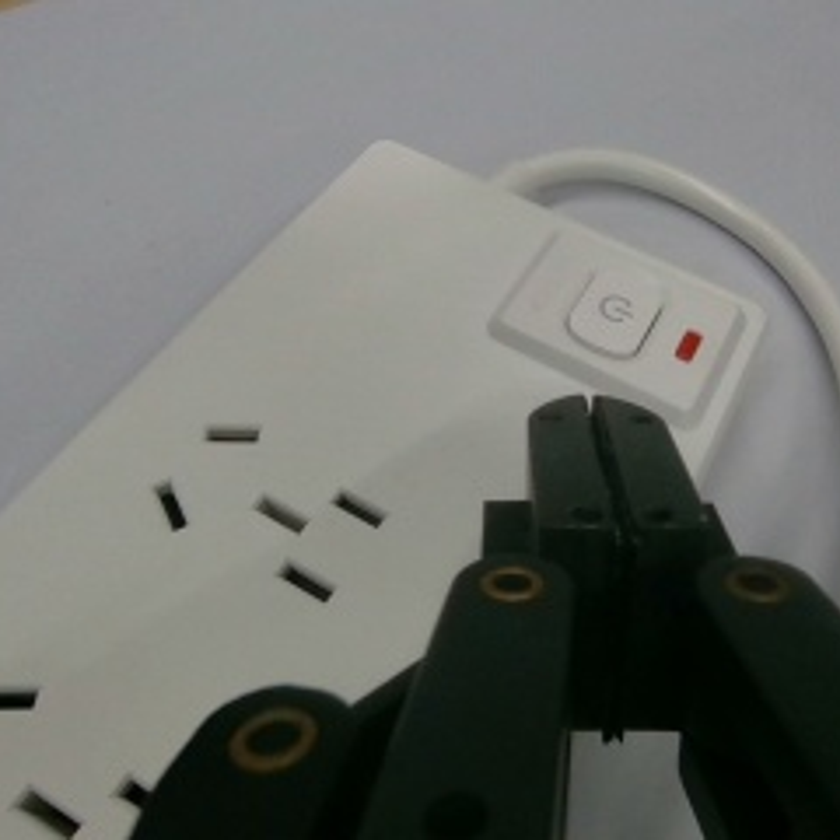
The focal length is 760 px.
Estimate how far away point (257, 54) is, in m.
0.198
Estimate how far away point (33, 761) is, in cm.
9.0
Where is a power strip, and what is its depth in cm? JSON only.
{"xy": [218, 558], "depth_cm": 10.5}
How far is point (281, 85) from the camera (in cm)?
19.3
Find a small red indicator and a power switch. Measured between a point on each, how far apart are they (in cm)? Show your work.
Small red indicator: pixel (687, 344), depth ≈ 12.8 cm
Power switch: pixel (617, 309), depth ≈ 13.0 cm
Difference across the image ≈ 1.3 cm
Depth difference = 13.0 - 12.8 = 0.2 cm
Total distance = √(difference across the image² + depth difference²) = √(1.3² + 0.2²) = 1.3 cm
